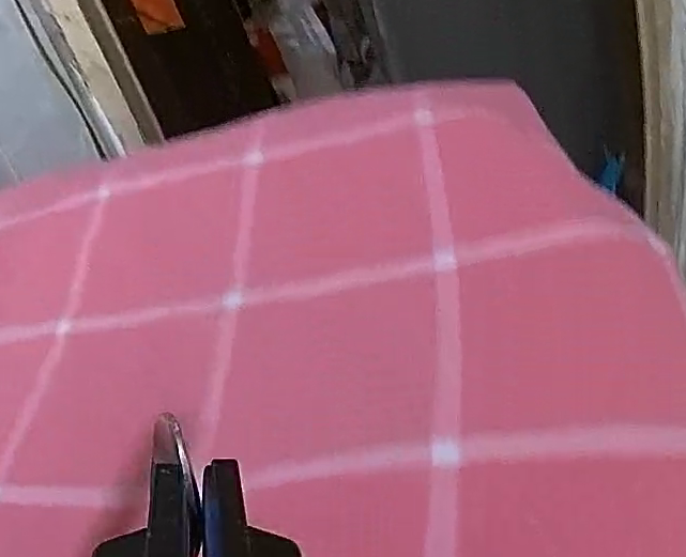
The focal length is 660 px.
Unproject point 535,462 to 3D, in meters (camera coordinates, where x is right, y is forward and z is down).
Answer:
(0.062, 0.196, 0.055)

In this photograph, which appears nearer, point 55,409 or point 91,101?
point 55,409

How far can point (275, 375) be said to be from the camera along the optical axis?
271 millimetres

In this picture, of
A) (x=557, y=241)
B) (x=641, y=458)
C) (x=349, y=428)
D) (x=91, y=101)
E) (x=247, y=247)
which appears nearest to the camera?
(x=641, y=458)

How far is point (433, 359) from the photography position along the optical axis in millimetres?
247

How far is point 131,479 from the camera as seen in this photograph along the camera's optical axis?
0.248m

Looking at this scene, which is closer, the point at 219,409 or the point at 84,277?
the point at 219,409

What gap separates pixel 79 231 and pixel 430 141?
0.217 meters

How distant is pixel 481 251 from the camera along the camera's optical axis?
0.935 feet

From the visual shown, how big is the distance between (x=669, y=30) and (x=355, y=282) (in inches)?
25.58

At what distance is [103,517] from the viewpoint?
23.5 cm

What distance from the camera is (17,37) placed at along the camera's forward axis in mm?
710

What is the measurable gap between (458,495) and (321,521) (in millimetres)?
44

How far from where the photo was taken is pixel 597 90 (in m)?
1.150

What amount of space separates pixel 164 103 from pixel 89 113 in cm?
12.9

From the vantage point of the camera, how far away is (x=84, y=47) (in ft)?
2.426

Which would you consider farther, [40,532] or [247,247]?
[247,247]

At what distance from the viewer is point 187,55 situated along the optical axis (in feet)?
4.935

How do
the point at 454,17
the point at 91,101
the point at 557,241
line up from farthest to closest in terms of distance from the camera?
the point at 454,17 > the point at 91,101 > the point at 557,241

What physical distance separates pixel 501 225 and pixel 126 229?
0.700 ft

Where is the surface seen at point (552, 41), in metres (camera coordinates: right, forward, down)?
(0.395, 1.095, -0.419)

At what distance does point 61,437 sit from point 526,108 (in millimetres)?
327

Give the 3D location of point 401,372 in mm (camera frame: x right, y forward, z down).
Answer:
(23, 248, 35)
